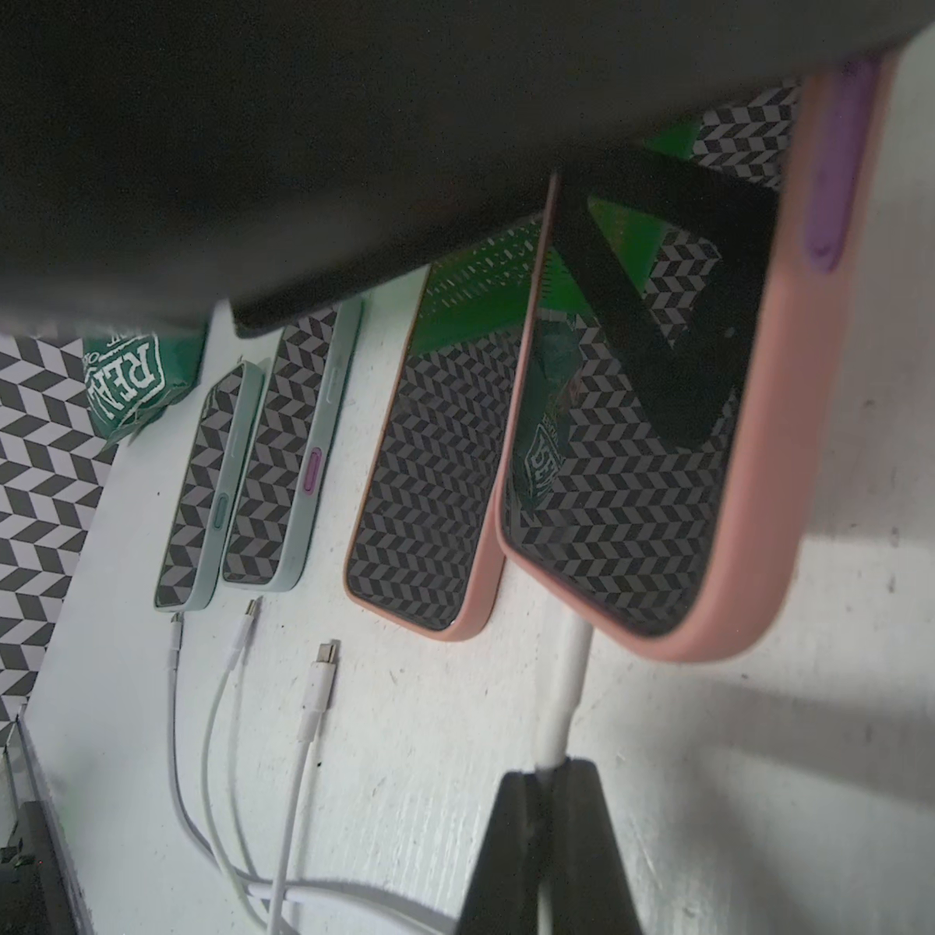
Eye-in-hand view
gap fingertips the phone @ (x=225, y=426) (mm) = 253
